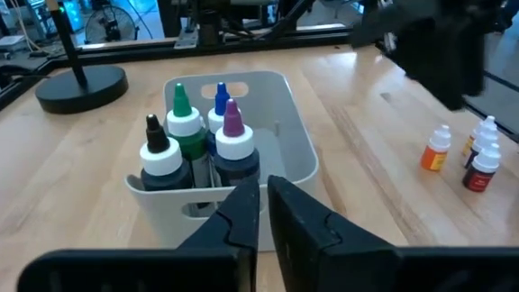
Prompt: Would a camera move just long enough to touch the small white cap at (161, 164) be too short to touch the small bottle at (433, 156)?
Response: Yes.

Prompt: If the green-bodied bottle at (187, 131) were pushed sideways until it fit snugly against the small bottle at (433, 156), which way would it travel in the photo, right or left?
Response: Right.

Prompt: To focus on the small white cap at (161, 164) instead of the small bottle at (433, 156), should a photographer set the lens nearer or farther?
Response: Nearer.

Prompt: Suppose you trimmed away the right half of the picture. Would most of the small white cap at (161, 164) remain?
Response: Yes.

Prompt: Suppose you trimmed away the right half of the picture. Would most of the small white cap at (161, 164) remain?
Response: Yes.

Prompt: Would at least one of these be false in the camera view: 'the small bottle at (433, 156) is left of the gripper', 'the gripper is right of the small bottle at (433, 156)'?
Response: Yes.

